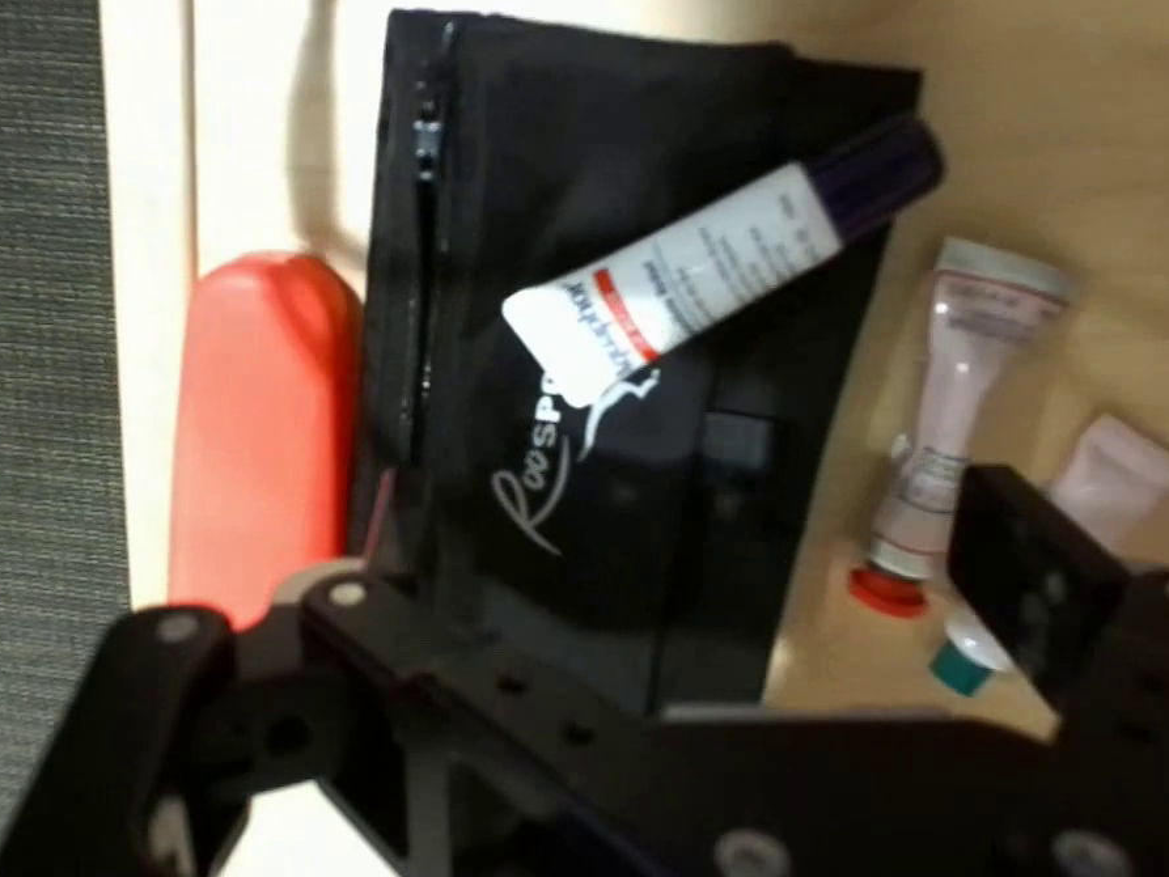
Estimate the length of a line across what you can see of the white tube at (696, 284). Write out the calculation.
Real size ≈ 8.3 cm
Edges: (535, 361), (939, 168)
Size in pixels = sqrt((939 - 535)^2 + (361 - 168)^2) = 448 px
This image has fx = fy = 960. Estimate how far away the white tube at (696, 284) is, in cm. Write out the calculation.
Depth = focal length * real size / size in pixels = 960 * 8.3 / 448 = 17.8 cm
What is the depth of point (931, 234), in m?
0.197
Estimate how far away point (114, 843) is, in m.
0.078
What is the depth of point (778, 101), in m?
0.180
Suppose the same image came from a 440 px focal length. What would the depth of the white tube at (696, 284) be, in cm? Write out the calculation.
Depth = focal length * real size / size in pixels = 440 * 8.3 / 448 = 8.2 cm
